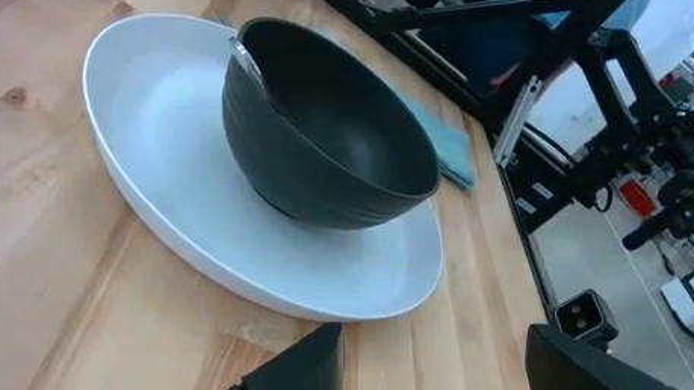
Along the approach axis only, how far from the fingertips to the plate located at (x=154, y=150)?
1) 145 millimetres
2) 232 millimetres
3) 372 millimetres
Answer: 1
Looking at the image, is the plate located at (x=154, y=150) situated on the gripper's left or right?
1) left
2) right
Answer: 1
